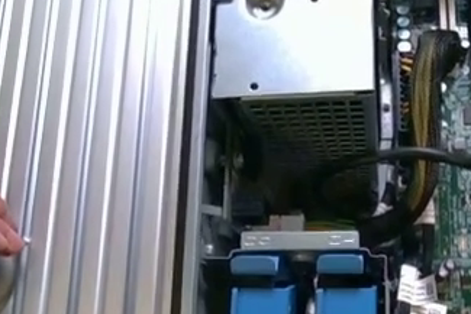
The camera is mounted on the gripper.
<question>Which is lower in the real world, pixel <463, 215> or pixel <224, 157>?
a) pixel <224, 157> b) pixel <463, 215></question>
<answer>b)</answer>
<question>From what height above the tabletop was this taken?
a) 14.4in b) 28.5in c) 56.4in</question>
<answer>a)</answer>
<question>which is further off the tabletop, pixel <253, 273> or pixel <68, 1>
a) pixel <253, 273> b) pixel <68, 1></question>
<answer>a)</answer>
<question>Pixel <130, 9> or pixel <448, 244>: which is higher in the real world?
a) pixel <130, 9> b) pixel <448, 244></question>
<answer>b)</answer>
